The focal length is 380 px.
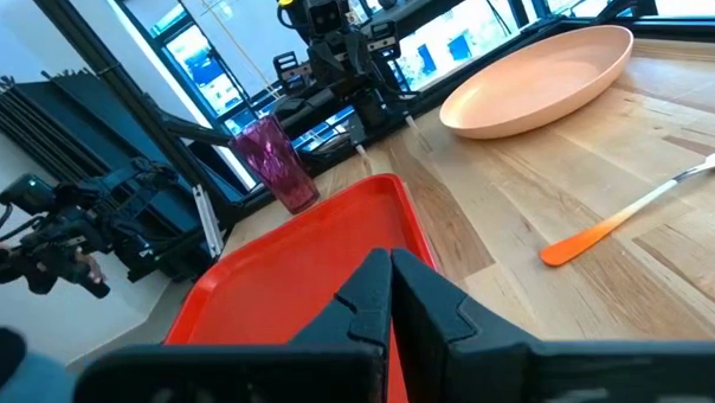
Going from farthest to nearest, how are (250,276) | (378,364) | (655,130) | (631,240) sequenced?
(250,276) > (655,130) > (631,240) > (378,364)

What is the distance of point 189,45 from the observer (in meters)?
3.294

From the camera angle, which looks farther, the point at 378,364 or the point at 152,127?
the point at 152,127

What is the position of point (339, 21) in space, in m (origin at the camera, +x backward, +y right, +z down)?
(-0.551, -0.026, -0.258)

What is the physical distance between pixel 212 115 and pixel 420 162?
3388 millimetres

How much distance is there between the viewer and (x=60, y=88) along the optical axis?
2.087 metres

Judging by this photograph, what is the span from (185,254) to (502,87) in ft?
2.388

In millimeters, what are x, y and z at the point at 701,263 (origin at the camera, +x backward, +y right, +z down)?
(-235, 211, 38)

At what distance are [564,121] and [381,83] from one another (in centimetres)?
35.2

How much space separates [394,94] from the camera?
2.534ft

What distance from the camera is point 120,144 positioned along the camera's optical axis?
7.404 feet

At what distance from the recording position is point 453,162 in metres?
0.512

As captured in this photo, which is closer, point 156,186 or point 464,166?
point 464,166

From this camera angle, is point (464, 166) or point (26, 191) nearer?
point (464, 166)

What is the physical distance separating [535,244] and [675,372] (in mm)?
309

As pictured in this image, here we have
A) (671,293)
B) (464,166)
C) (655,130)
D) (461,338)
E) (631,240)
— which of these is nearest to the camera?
(461,338)

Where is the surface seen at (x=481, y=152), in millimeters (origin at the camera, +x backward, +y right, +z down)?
(-496, 159, -63)

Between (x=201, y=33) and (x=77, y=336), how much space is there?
8.108 ft

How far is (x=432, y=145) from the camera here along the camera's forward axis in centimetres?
59.3

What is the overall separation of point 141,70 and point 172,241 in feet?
8.966

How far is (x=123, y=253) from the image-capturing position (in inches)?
33.55

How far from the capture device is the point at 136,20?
326.6 cm

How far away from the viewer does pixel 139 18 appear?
3264 millimetres
